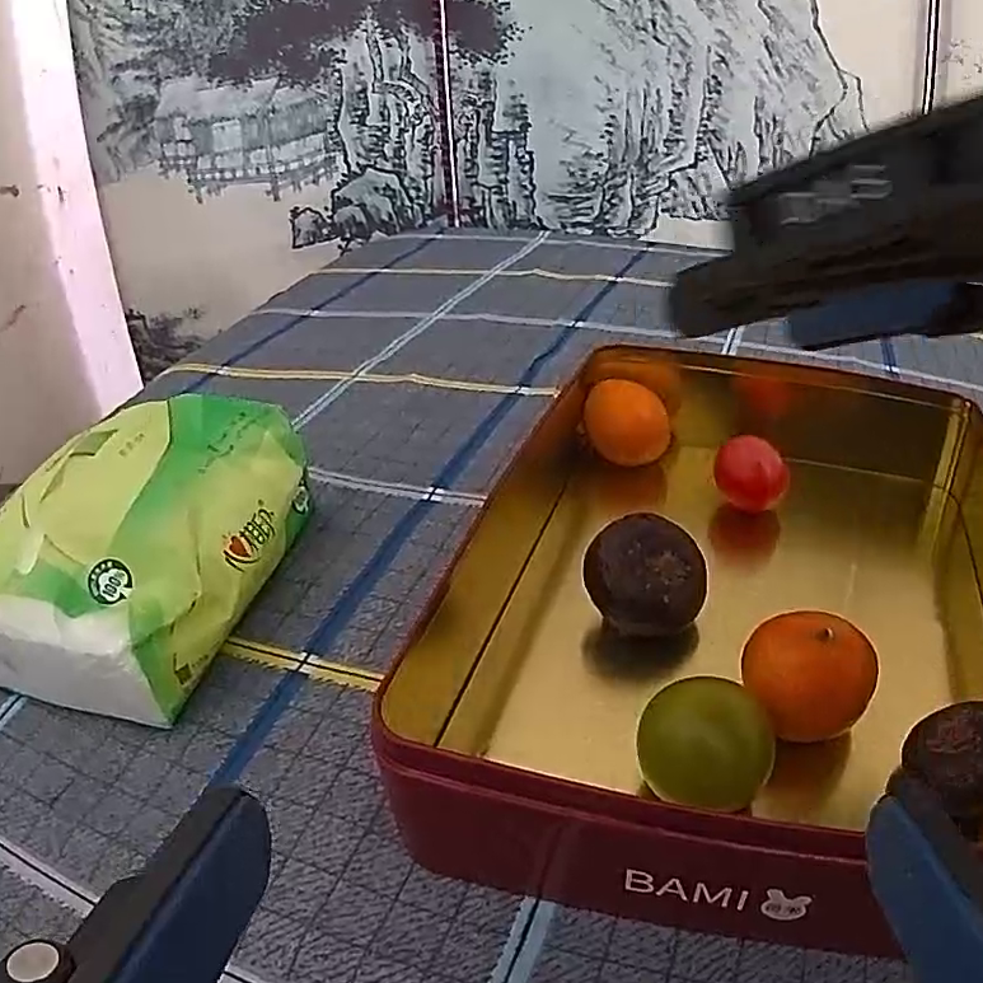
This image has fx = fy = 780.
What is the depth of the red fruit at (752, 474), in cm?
31.8
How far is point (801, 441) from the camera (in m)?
0.346
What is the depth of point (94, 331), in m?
0.925
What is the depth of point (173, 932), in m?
0.075
